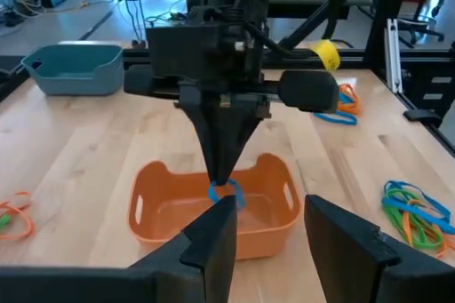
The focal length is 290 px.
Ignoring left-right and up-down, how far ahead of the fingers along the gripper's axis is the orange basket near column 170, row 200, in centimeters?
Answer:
19.4 cm
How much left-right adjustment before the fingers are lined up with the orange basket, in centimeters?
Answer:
9.5 cm to the left
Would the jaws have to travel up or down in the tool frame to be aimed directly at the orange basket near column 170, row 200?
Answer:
down
